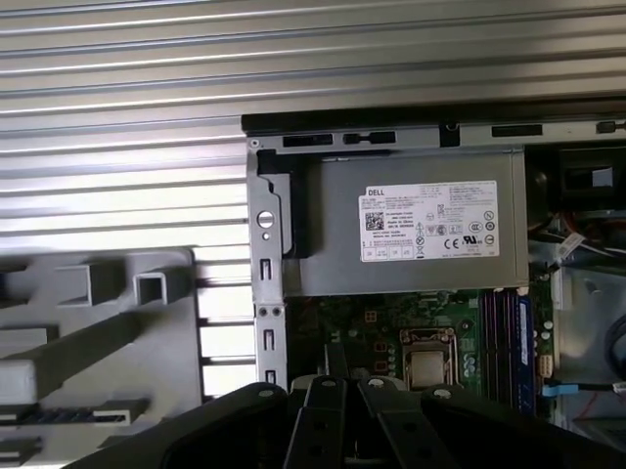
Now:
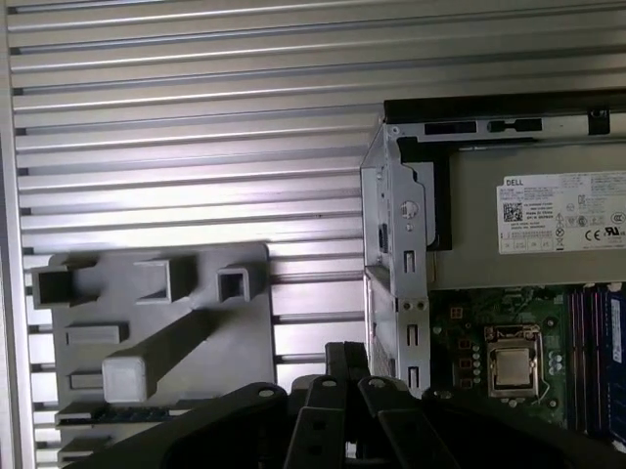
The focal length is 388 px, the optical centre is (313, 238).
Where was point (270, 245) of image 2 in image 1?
[196, 250]
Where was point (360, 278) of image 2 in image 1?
hidden
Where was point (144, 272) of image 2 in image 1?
[72, 275]
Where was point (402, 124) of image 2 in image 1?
[261, 137]
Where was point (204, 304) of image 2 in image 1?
[131, 307]
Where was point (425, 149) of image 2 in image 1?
[283, 161]
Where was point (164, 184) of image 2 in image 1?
[93, 190]
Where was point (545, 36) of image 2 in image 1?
[460, 46]
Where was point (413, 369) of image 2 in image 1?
[270, 373]
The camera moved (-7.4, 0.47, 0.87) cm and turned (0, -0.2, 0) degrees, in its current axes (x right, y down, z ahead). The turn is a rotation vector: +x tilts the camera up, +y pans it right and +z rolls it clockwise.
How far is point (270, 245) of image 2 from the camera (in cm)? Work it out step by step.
Match in image 1: (196, 250)
Lens distortion: small
Corrected for the turn = (196, 250) rotated by (0, 0.2, 0) degrees = (197, 250)
Disparity in x = 197 − 270 = -73 px
Pixels from centre = 197 − 313 = -116 px
Depth = (focal length × move right − pixels from centre × move ahead) ÷ disparity = (388 × (-7.4) − (-116) × 0.87) ÷ (-73) = (-2871.2 − (-100.92)) ÷ (-73) = -2770.28 ÷ (-73) = 37.9 cm
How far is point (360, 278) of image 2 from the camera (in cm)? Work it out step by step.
Match in image 1: hidden, so can't triangulate
Depth by eye ≈ 36.8 cm
